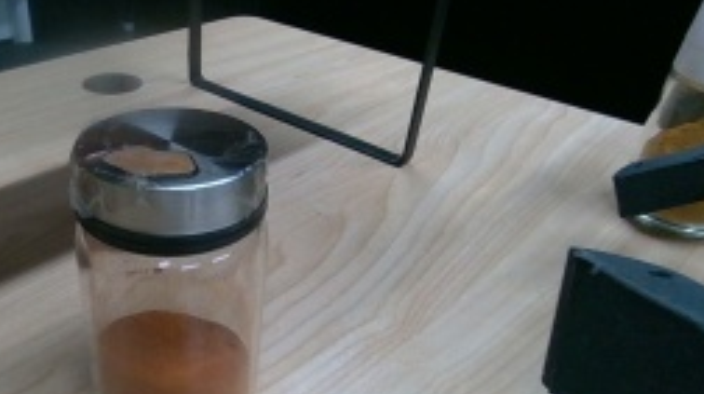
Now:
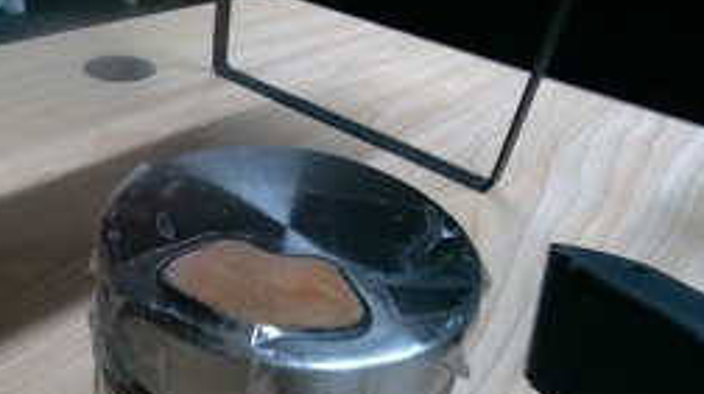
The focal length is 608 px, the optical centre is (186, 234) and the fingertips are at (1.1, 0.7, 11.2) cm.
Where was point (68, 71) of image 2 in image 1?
[70, 87]
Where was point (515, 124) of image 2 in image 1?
[417, 108]
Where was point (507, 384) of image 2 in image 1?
[387, 292]
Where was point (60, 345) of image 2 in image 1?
[62, 275]
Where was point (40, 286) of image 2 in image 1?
[48, 239]
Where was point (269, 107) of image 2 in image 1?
[234, 109]
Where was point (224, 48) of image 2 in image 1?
[199, 63]
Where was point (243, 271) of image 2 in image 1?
[141, 156]
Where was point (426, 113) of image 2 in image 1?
[364, 109]
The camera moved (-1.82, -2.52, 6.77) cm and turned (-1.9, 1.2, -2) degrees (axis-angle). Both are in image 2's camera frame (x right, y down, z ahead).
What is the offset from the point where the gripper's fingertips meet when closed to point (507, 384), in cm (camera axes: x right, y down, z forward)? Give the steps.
In image 1: (387, 292)
Lens distortion: small
Without the rotation = (387, 292) rotated by (1.9, -1.2, 2) degrees = (371, 278)
Disparity in x = 371 - 507 = -136 px
Pixels from centre = 371 - 186 = 185 px
Depth = (focal length * move right - pixels from centre * move ahead) / disparity = (608 * (-1.82) - 185 * 6.77) / (-136) = (-1106.56 - 1252.45) / (-136) = -2359.01 / (-136) = 17.3 cm
Right of the camera = (x - centre x) * depth / focal length = (507 - 186) * 17.3 / 608 = 9.1 cm
Down from the camera = (y - centre y) * depth / focal length = (384 - 234) * 17.3 / 608 = 4.3 cm
Offset = (right, down, depth) - fingertips = (9.1, 4.3, 17.3) - (1.1, 0.7, 11.2) = (8.0, 3.6, 6.1) cm
Between the fingers? no
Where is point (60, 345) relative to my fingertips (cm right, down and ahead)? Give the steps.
In image 1: (62, 275)
Lens distortion: small
Without the rotation = (62, 275) rotated by (1.9, -1.2, 2) degrees = (48, 250)
Disparity in y = 250 - 345 = -95 px
Pixels from centre = 250 - 234 = 16 px
Depth = (focal length * move down - pixels from centre * move ahead) / disparity = (608 * (-2.52) - 16 * 6.77) / (-95) = (-1532.16 - 108.32) / (-95) = -1640.48 / (-95) = 17.3 cm
Right of the camera = (x - centre x) * depth / focal length = (60 - 186) * 17.3 / 608 = -3.6 cm
Down from the camera = (y - centre y) * depth / focal length = (345 - 234) * 17.3 / 608 = 3.2 cm
Offset = (right, down, depth) - fingertips = (-3.6, 3.2, 17.3) - (1.1, 0.7, 11.2) = (-4.7, 2.5, 6.1) cm
Between the fingers? no
